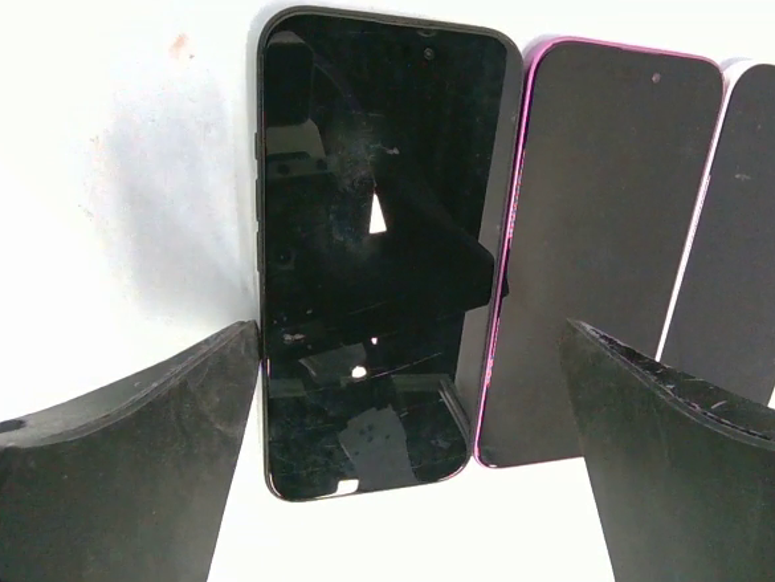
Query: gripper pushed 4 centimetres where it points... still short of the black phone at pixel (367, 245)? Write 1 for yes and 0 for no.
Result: 0
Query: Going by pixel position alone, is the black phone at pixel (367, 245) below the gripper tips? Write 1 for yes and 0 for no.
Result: 0.
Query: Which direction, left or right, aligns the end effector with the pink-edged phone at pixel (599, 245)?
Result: To center on the pink-edged phone at pixel (599, 245), the arm must translate right.
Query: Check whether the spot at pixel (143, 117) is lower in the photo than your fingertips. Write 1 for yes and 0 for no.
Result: 0.
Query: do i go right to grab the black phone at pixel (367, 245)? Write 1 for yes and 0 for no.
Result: 0
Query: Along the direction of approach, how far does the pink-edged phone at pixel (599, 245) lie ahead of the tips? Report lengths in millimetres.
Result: Along the tool axis, the pink-edged phone at pixel (599, 245) sits beyond the tool tip by 35 millimetres.
